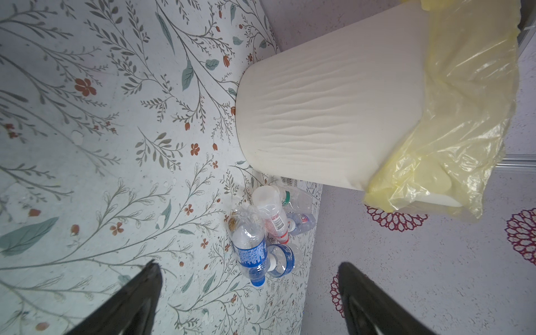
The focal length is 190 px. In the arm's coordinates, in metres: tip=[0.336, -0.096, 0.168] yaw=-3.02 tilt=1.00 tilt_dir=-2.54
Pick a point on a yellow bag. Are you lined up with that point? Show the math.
Yellow bag: at (464, 116)
Spot straight below the gripper: (115, 213)
Error right in the image ≈ 0.168 m
Error up in the image ≈ 0.085 m
Image right, in the arm's axes = (cos(yaw), sin(yaw)) = (cos(-3.02), sin(-3.02)) = (-0.993, -0.121)
Image up, in the arm's axes = (-sin(yaw), cos(yaw)) = (0.121, -0.993)
Move = error right × image right + error up × image up = 0.168 × (-0.993, -0.121) + 0.085 × (0.121, -0.993) = (-0.157, -0.105) m
New position = tip + move = (0.336, -0.096) + (-0.157, -0.105) = (0.179, -0.201) m
Length of the move = √((-0.157)² + (-0.105)²) = 0.189 m
Lined up (within 0.02 m)? 0.189 ≥ 0.02, so no
